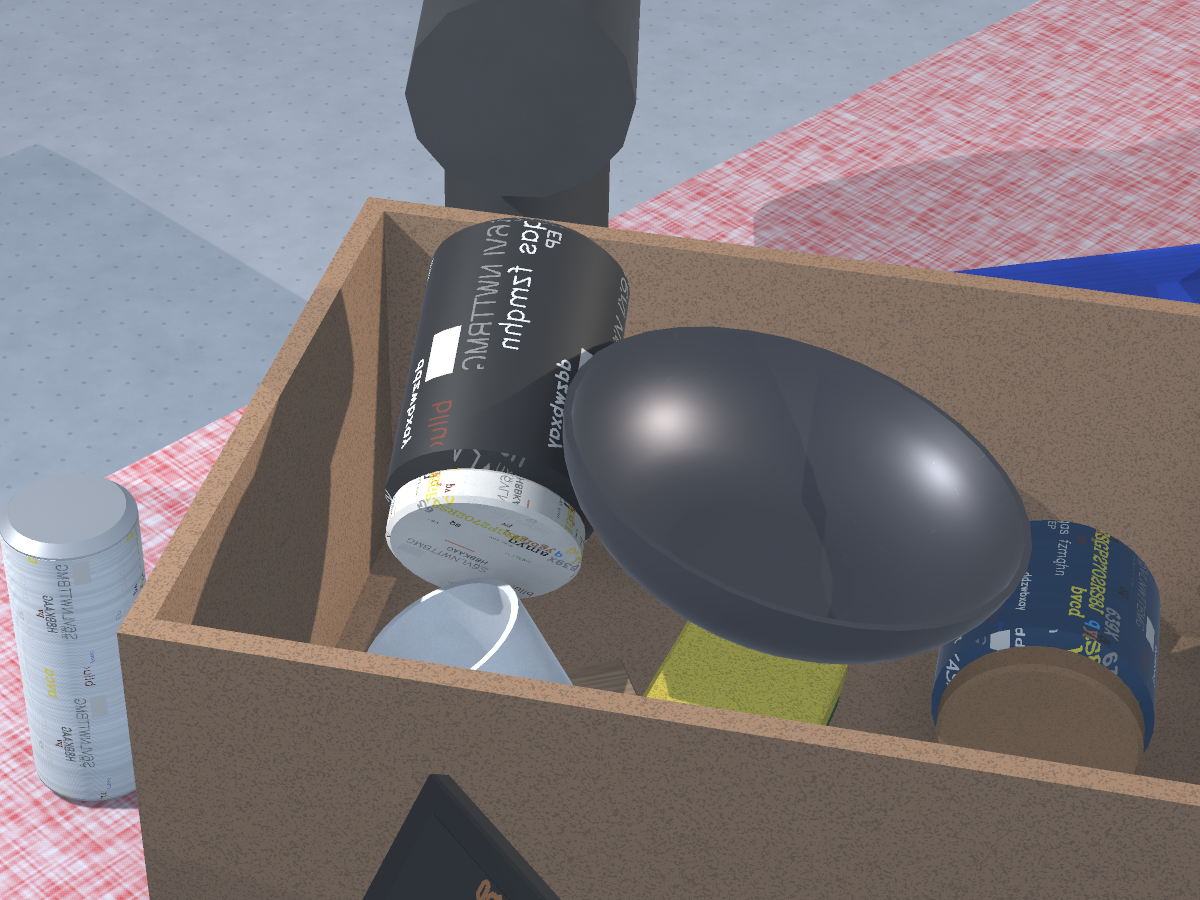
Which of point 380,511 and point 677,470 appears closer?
point 677,470

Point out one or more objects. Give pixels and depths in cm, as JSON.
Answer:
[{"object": "bowl", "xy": [790, 495], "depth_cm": 99.1}]

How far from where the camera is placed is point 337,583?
42.98 inches

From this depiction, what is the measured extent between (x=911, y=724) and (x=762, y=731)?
265 mm

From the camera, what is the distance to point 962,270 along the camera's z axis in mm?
1325

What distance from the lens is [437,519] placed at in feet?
3.048

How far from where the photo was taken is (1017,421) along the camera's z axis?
1.073 m

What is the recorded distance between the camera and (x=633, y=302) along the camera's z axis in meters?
1.080

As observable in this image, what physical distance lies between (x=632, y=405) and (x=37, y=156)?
89.09 inches

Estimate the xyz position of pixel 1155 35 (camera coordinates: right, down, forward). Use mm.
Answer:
(355, -265, 1606)

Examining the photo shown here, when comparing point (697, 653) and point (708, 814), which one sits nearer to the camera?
point (708, 814)

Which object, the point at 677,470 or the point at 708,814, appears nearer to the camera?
the point at 708,814

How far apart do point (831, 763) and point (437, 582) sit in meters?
0.212

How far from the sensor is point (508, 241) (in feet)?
3.196

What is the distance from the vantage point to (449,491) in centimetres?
91.8

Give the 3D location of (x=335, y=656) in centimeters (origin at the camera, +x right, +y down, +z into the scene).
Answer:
(-8.9, 6.9, 84.4)

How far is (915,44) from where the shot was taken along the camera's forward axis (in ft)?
11.100

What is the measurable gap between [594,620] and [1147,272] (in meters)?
0.414
